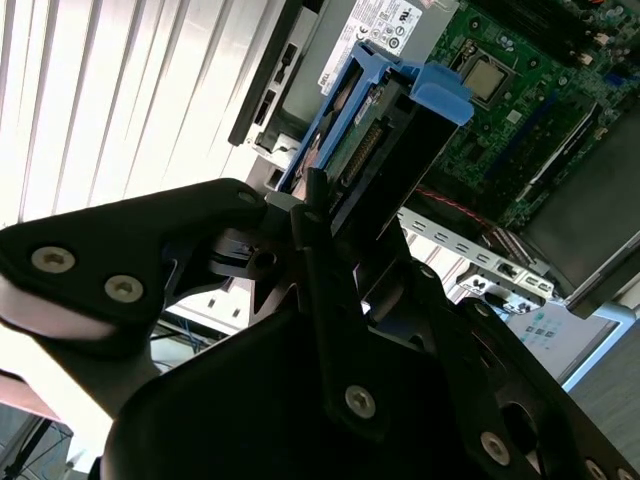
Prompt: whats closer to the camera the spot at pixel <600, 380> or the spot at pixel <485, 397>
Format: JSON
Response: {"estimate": "spot at pixel <485, 397>"}

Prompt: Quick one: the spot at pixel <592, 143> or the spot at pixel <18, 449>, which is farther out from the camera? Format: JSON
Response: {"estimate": "spot at pixel <18, 449>"}

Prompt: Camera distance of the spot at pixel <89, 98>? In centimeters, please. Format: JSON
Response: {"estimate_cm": 44.6}

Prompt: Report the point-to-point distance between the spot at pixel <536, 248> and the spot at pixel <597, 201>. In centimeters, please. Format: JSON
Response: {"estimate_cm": 8.0}

